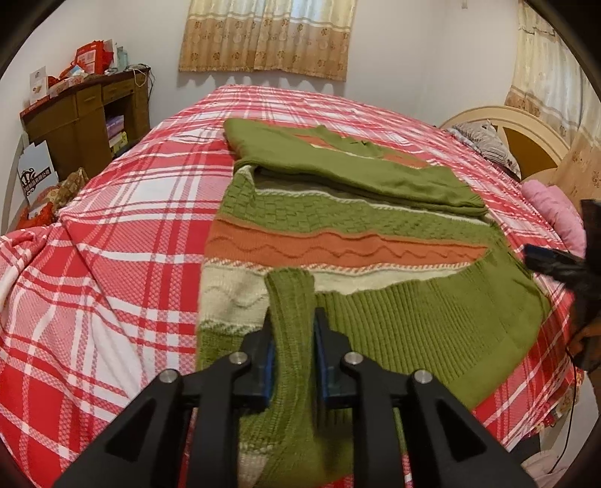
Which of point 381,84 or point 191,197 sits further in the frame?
point 381,84

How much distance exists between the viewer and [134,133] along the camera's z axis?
1.398m

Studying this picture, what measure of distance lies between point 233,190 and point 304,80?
214.1cm

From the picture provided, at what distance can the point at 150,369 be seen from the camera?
9.0cm

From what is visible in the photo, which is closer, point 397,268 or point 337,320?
point 337,320

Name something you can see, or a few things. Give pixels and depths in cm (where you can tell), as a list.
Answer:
- green sleeve (360,169): 24.9 cm
- wooden cabinet (86,116)
- curtain (266,33)
- red plaid bedspread (124,210): 15.5 cm
- sweater (338,233): 17.0 cm

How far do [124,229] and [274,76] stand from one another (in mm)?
2140

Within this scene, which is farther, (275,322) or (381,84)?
(381,84)

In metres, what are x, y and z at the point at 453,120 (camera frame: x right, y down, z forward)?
(1.438, -1.211, 1.408)

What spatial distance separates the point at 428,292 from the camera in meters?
0.142

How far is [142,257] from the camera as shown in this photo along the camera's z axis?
128mm

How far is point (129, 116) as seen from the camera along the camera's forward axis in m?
1.260

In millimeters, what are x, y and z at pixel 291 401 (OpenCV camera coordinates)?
(-1, 59, 79)

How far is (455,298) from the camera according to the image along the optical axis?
0.468 ft

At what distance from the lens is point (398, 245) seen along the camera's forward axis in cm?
17.6

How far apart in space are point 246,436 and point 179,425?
3.1 centimetres

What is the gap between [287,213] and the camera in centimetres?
17.4

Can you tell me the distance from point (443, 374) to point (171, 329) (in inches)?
6.20
